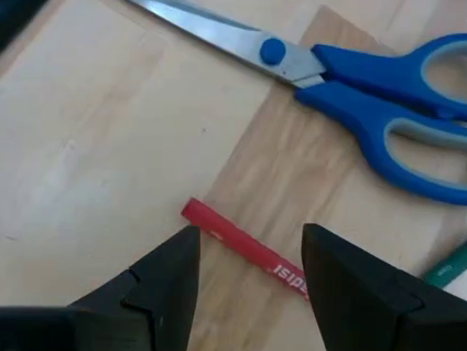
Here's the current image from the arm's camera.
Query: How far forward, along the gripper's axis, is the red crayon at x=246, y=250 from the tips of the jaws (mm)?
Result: 16
